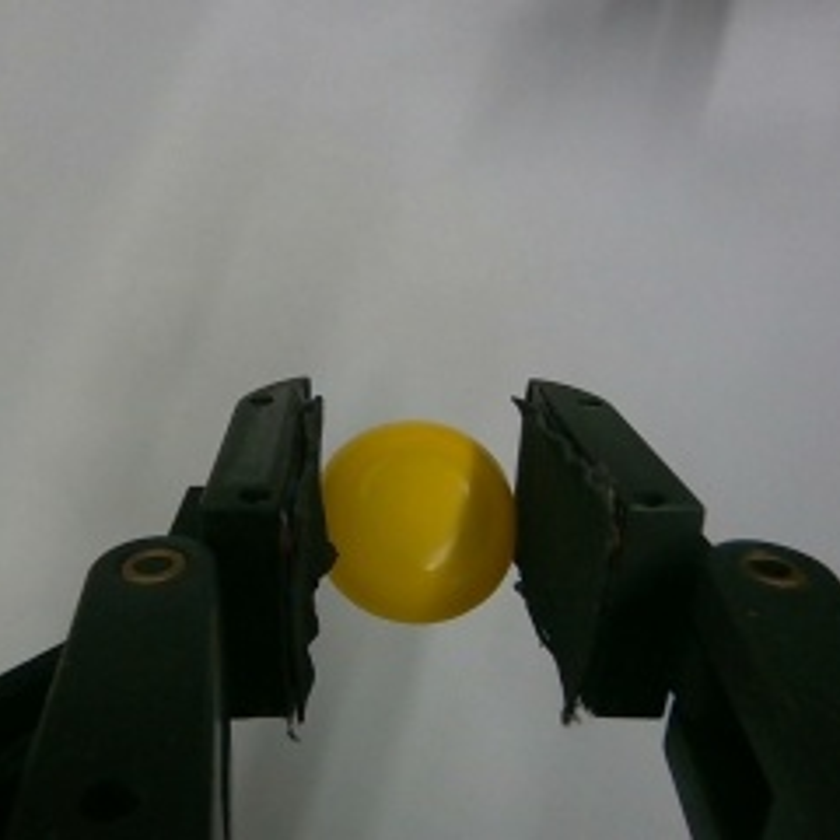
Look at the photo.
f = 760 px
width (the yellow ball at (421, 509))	0.022 meters.
